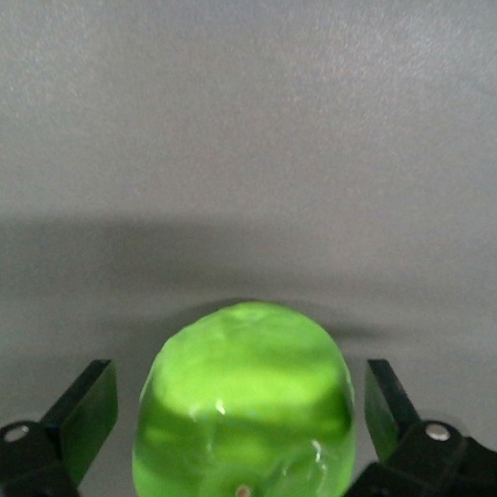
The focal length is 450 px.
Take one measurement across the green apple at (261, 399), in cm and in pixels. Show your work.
True span ≈ 6.8 cm
Endpoints: (141, 399), (352, 399)
Span in the image = 352 − 141 = 211 px
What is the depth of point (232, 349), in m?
0.143
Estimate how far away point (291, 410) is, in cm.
13.1
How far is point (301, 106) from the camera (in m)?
0.173
